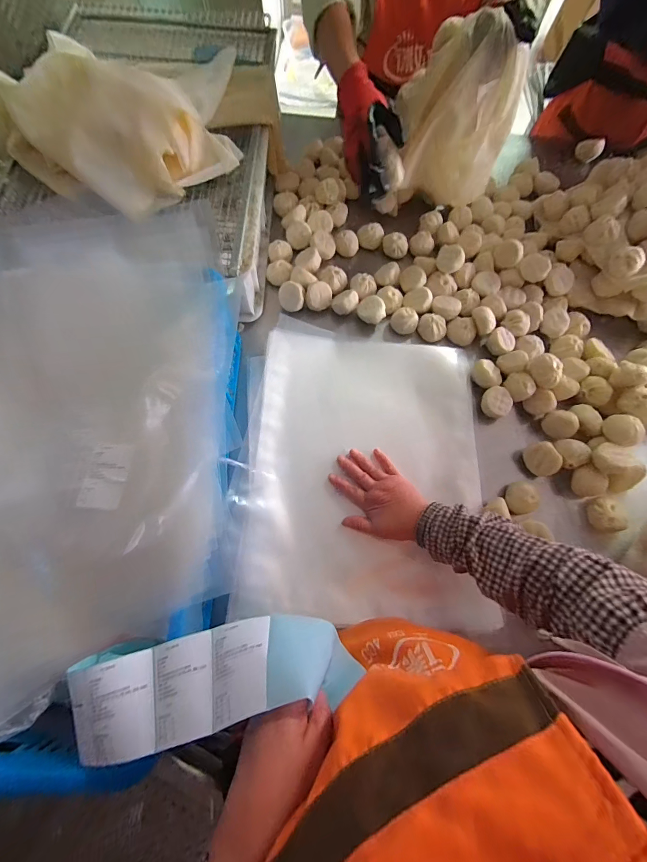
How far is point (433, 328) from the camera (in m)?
0.615
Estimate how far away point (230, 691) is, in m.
0.285
